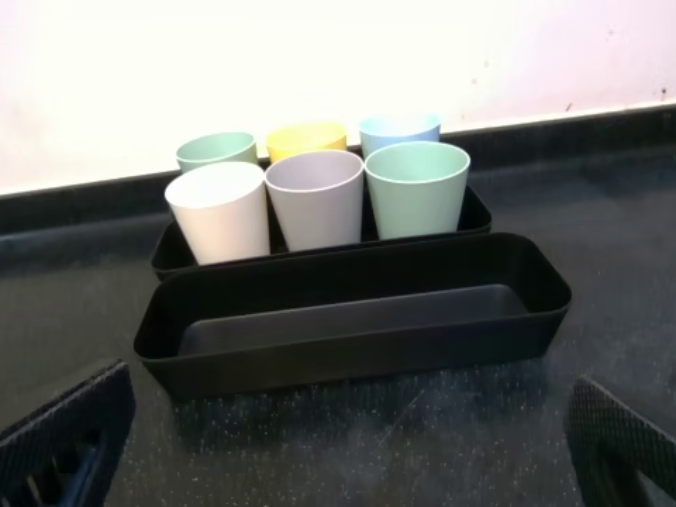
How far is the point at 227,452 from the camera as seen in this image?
0.833 feet

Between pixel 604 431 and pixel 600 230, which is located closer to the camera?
pixel 604 431

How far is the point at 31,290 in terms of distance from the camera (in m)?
0.422

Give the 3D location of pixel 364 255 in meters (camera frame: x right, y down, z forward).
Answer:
(0.019, 0.002, 0.331)

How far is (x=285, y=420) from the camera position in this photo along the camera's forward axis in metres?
0.269

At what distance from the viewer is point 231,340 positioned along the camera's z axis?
33.0cm

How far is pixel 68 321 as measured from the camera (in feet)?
1.230

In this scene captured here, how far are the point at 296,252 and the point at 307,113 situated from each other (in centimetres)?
22.7

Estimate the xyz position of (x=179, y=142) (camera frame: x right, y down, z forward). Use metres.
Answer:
(-0.177, -0.123, 0.503)

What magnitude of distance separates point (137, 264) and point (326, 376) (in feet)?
0.847

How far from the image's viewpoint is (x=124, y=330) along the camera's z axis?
35.8 cm

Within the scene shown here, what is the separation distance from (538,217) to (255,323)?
27.9 cm

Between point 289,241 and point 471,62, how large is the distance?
28.9cm

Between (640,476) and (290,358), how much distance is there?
20.2cm

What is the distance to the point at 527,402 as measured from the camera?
0.263 metres

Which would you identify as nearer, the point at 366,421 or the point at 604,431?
the point at 604,431

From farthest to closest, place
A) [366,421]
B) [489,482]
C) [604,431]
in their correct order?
[366,421], [489,482], [604,431]

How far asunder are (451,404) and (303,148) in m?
0.268

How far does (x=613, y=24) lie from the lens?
47.2cm

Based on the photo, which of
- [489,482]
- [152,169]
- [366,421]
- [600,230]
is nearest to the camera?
[489,482]

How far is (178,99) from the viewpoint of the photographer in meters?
0.479

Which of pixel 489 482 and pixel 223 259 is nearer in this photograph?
pixel 489 482

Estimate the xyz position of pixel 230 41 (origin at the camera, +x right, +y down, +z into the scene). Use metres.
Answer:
(-0.109, -0.213, 0.455)
